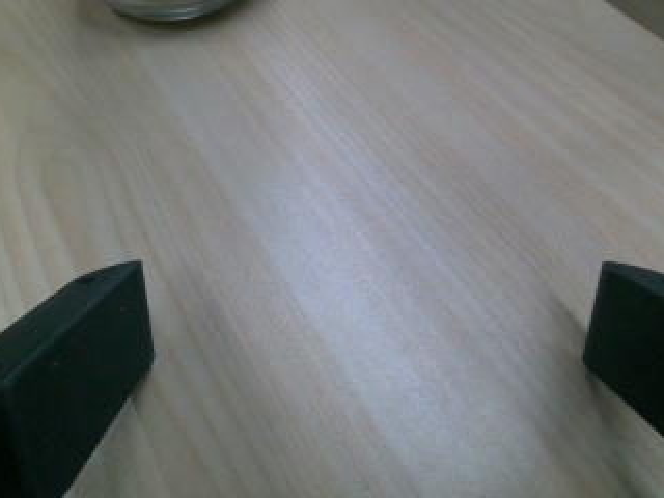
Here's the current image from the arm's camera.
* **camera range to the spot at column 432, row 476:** 11.7 cm
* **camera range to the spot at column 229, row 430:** 12.2 cm
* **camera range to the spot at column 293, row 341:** 13.5 cm
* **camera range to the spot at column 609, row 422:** 12.2 cm
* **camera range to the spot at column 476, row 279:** 14.6 cm
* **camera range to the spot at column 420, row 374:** 13.0 cm
